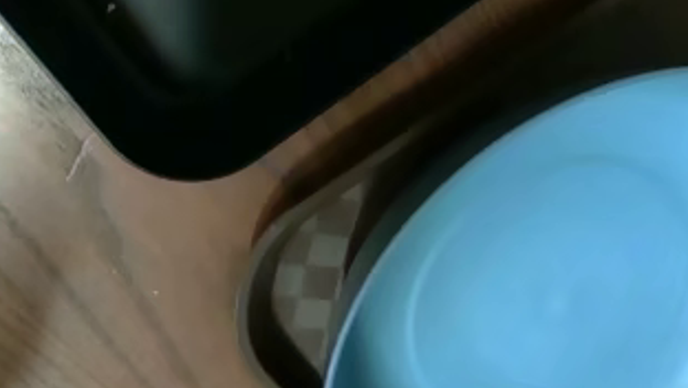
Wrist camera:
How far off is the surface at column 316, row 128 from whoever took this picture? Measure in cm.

22.5 cm

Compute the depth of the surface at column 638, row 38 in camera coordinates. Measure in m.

0.240 m

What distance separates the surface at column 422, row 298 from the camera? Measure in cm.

25.4 cm

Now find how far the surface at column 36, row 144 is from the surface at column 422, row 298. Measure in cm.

13.7 cm

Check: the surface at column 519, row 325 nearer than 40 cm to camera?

Yes

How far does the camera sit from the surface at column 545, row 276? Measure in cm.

26.4 cm

